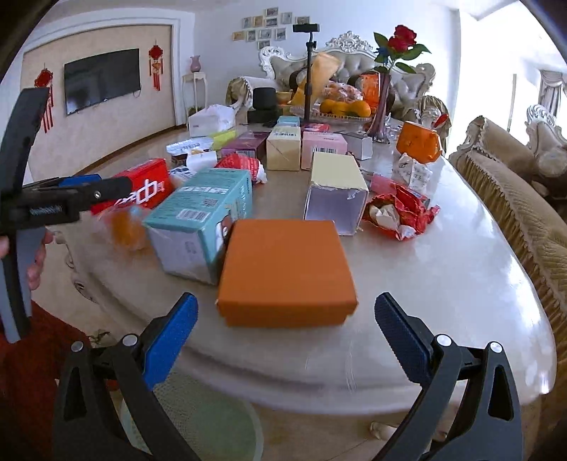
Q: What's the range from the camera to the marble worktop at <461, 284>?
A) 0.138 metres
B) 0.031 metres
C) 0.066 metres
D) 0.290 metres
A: A
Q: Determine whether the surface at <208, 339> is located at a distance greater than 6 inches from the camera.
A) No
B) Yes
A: A
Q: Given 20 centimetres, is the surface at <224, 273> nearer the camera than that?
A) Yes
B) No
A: A
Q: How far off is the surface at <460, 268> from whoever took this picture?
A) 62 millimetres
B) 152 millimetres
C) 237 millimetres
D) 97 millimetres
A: B
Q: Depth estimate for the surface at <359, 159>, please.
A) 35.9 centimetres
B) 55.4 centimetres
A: A
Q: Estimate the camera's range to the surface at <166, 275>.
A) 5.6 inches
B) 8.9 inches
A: A
